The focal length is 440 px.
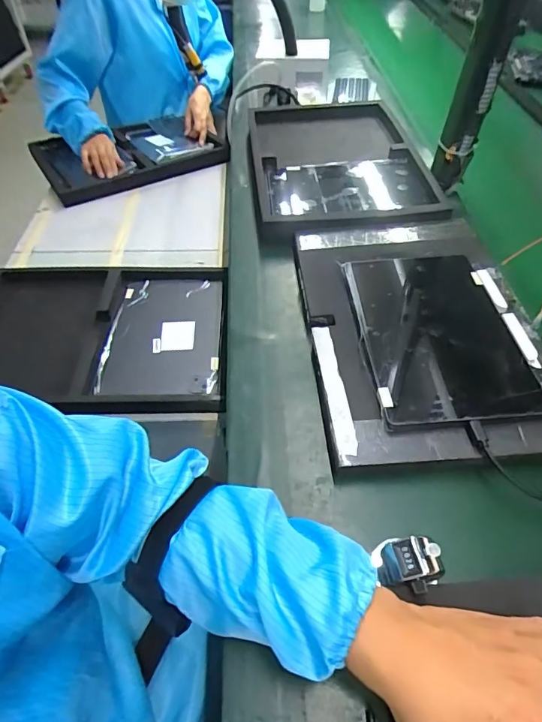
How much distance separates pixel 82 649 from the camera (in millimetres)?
379

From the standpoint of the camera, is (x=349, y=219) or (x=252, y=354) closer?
(x=252, y=354)

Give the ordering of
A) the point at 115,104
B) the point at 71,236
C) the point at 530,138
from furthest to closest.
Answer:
the point at 115,104 > the point at 530,138 > the point at 71,236

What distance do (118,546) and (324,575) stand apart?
0.152 metres

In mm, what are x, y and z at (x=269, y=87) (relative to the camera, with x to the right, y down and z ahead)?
(-2, -561, 908)

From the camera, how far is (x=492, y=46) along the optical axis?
0.594m

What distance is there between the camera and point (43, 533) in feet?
0.955

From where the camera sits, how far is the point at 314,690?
13.06 inches

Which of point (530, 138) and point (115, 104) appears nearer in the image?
point (530, 138)

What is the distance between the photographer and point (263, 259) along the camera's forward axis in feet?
2.149

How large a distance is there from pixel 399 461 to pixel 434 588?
0.111 metres

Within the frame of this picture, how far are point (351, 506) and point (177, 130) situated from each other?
1.035m

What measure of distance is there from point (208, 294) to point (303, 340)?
10.24 inches

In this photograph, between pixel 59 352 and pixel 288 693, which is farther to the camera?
pixel 59 352

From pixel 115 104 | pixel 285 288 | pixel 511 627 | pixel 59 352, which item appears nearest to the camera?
pixel 511 627

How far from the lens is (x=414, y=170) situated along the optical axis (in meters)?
0.758

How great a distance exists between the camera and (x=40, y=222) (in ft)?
2.926

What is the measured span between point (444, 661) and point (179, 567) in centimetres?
18.5

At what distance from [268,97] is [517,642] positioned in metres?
0.982

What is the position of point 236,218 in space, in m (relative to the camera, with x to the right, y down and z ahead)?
(-0.055, -0.225, 0.701)

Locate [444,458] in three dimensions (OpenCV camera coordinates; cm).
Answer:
(16.5, 9.3, 42.4)

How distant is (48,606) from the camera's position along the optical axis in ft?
1.003

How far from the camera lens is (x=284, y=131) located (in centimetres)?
88.6
